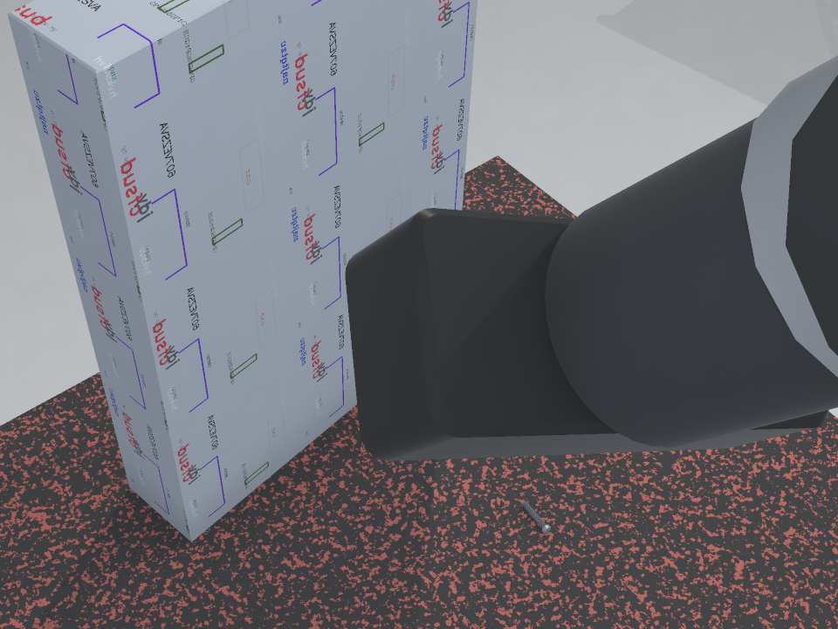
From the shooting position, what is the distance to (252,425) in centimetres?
61.9

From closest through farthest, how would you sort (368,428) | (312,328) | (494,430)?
(494,430) → (368,428) → (312,328)

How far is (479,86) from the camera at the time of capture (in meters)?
2.090

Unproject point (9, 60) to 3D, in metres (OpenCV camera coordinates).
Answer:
(-0.699, -0.433, 2.102)

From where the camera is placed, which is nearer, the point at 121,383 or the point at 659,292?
the point at 659,292

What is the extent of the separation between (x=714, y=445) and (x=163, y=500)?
0.334 meters

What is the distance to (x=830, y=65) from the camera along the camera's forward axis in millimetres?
256

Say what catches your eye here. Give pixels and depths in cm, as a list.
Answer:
- box (236,208): 51.3 cm

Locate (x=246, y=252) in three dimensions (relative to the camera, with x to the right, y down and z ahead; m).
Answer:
(-0.075, -0.027, 0.536)

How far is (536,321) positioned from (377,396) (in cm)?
4.6

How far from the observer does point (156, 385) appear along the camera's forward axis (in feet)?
1.774

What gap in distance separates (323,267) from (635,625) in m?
0.234

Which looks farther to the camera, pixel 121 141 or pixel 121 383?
pixel 121 383

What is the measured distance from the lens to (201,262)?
1.688 feet

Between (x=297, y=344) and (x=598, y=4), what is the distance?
5.892ft

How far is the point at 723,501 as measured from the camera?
2.167ft

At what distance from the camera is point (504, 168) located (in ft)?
2.744

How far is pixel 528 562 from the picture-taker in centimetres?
63.2
